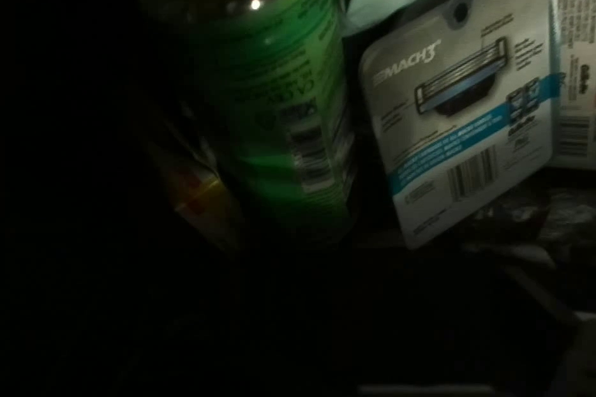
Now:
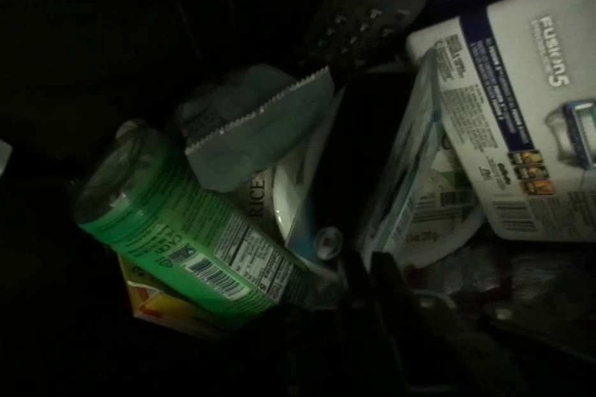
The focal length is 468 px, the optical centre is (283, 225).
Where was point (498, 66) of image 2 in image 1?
out of view
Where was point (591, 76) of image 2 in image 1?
out of view
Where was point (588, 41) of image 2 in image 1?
out of view
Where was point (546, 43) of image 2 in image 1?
out of view
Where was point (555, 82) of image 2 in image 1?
out of view
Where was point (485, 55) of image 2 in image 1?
out of view
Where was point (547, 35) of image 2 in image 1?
out of view
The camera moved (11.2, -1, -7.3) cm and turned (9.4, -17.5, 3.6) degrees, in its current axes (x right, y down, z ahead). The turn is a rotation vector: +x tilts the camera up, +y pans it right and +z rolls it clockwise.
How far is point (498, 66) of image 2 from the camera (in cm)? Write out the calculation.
Match in image 1: out of view, so can't triangulate
Estimated depth ≈ 20.8 cm
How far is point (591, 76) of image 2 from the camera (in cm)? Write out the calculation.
Match in image 1: out of view, so can't triangulate
Estimated depth ≈ 19.2 cm
